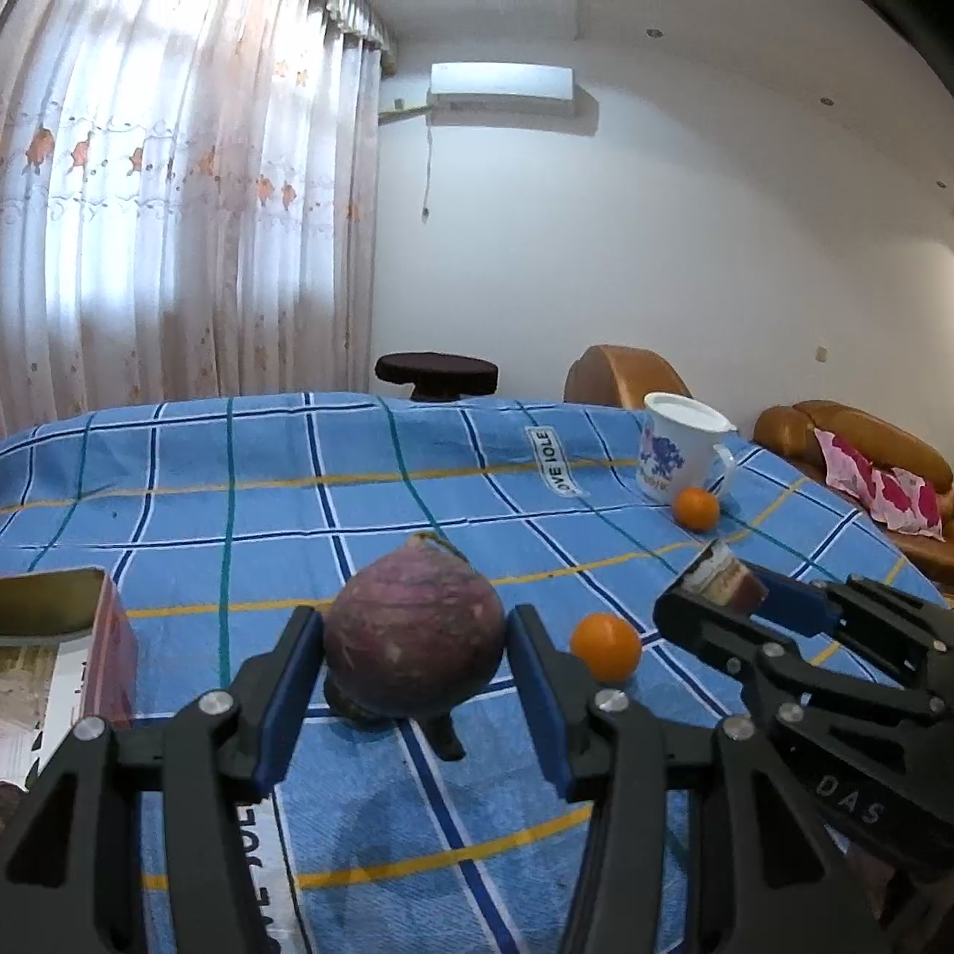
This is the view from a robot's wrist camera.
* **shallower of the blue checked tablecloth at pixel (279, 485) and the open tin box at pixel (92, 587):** the open tin box
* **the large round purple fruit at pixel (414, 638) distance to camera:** 10.0cm
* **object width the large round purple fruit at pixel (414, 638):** 4.7cm
